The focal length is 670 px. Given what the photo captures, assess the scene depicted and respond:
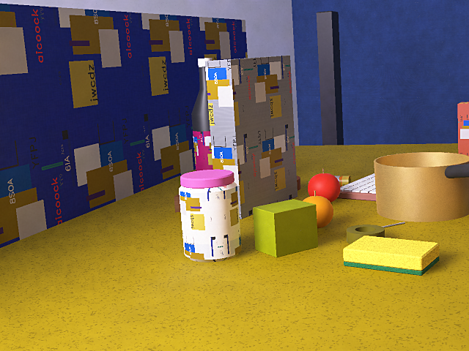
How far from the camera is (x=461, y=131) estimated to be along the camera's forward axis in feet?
4.233

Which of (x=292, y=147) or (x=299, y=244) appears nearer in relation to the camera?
(x=299, y=244)

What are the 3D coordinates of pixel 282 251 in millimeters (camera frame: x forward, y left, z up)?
(1006, -72, -114)

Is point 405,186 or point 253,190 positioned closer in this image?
point 405,186

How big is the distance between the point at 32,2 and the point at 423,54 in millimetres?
2311

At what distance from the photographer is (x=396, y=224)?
3.728ft

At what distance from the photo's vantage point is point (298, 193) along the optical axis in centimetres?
145.5

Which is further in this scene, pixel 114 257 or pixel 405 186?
pixel 405 186

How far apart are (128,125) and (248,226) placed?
490 mm

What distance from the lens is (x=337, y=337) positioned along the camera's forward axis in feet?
2.326

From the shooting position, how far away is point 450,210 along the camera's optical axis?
3.755 ft

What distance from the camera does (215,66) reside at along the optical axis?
48.37 inches

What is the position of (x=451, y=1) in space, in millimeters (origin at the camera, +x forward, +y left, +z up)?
(3911, -1257, 1010)

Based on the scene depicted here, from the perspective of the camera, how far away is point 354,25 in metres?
4.492

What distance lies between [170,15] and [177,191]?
0.484 m

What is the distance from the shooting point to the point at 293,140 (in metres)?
1.395

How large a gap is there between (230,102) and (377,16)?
3.365 meters
